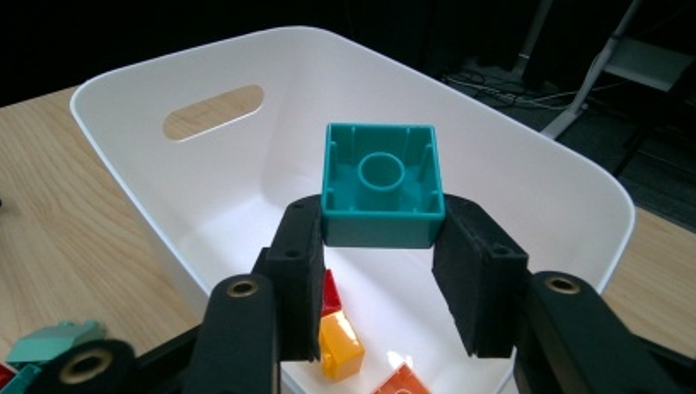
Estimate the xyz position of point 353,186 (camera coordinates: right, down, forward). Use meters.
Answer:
(0.002, -0.003, 0.113)

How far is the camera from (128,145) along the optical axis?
237 mm

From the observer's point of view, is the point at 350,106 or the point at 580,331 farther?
the point at 350,106

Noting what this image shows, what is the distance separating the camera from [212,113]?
0.451 meters

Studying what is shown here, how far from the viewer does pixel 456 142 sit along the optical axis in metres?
0.240

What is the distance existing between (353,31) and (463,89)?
71.8 cm

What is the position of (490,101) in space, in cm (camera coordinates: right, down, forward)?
(71.0, -47.6, 184.4)

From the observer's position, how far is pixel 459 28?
1738 millimetres

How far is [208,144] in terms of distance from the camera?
0.940 ft

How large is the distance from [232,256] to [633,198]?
163.1 centimetres

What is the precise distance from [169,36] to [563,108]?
178.0 cm

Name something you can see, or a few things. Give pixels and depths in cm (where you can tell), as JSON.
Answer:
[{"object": "white bin", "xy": [536, 174], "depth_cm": 21.0}, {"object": "teal brick", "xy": [381, 185]}]

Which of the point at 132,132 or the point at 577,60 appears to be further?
the point at 577,60

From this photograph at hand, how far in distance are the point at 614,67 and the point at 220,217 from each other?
187.6 cm

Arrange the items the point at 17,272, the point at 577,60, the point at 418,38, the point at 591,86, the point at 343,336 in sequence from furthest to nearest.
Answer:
the point at 577,60 → the point at 591,86 → the point at 418,38 → the point at 17,272 → the point at 343,336

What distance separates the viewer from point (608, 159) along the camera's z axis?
1576 millimetres

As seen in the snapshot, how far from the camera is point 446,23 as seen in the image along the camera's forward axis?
160.3 centimetres

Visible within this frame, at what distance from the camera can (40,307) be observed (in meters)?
0.263
